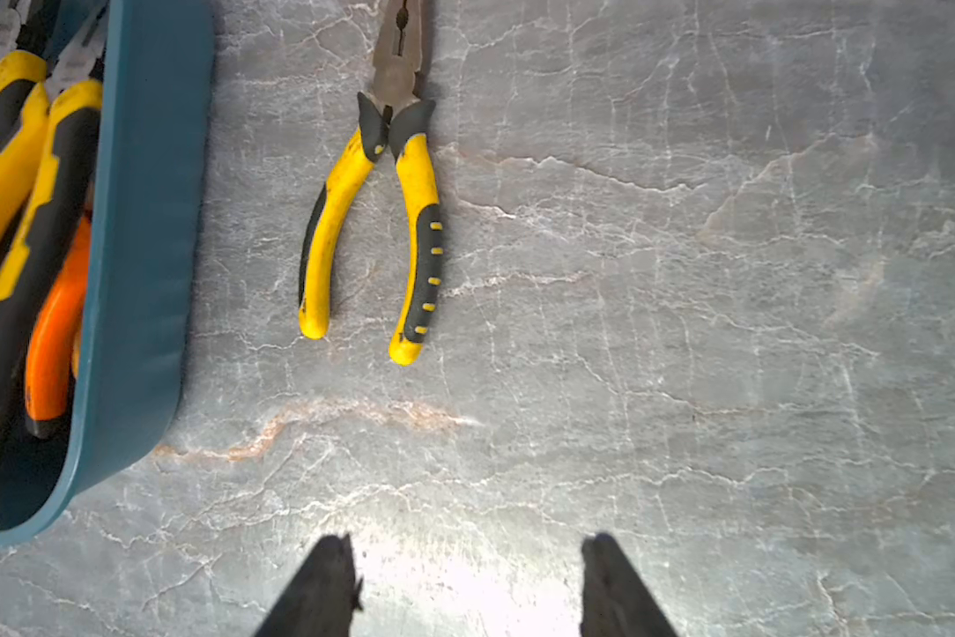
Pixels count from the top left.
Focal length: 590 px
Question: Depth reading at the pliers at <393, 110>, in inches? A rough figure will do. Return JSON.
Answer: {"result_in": 9}

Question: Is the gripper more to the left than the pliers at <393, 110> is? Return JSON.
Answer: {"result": false}

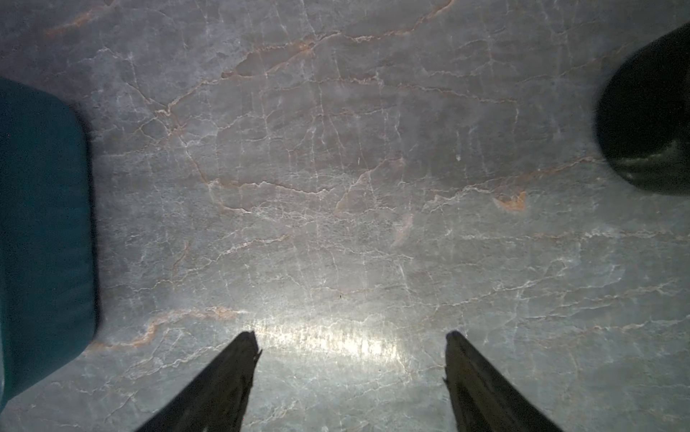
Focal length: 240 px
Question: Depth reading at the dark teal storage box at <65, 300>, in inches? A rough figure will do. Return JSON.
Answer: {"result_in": 8}

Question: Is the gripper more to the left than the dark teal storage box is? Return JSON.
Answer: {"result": false}

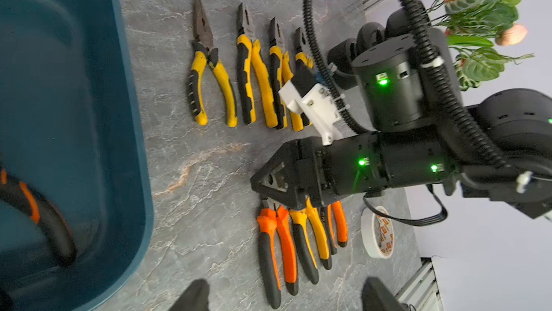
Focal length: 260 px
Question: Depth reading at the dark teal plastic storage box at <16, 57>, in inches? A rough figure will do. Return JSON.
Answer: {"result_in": 8}

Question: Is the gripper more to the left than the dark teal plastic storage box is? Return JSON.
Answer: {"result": false}

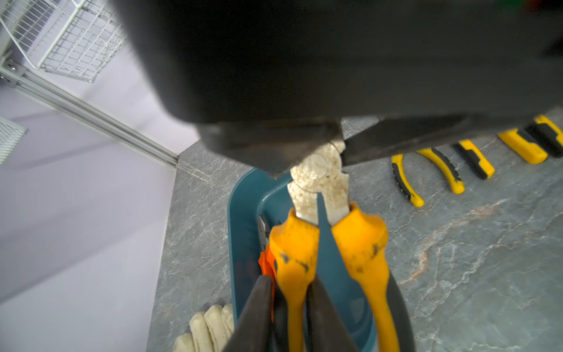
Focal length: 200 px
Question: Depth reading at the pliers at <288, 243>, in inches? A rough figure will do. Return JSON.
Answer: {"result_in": 3}

